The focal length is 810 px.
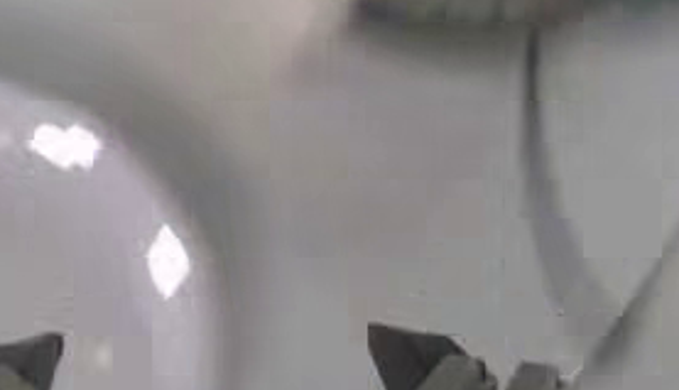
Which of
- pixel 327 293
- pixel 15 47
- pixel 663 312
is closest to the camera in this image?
pixel 15 47

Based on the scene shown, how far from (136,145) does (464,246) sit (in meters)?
0.216

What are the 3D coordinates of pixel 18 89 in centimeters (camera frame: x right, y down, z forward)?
(-17.1, -5.6, 40.8)

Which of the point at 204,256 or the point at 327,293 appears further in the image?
the point at 327,293

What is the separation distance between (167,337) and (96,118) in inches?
5.21

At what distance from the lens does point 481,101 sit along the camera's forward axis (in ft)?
1.732

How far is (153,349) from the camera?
0.458 metres

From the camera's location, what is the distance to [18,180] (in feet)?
1.397

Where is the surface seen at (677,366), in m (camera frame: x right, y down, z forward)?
(0.200, 0.103, 0.533)

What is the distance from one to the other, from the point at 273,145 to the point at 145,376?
15.5 cm

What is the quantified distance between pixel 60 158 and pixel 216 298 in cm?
11.8

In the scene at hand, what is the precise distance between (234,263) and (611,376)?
25.7 centimetres

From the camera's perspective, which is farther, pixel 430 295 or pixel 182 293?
pixel 430 295

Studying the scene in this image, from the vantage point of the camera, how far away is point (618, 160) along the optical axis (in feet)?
1.843

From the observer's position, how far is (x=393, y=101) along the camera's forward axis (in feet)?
1.668

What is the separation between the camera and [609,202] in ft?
1.842

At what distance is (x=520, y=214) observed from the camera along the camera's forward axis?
0.542 metres

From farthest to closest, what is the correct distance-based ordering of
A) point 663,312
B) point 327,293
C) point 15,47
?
point 663,312 > point 327,293 > point 15,47

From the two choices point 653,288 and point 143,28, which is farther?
point 653,288

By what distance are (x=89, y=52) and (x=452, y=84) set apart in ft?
0.735

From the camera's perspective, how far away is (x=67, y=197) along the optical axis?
433mm

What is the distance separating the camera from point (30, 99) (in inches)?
16.16

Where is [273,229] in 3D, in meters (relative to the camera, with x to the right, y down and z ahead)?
(-0.042, 0.021, 0.489)
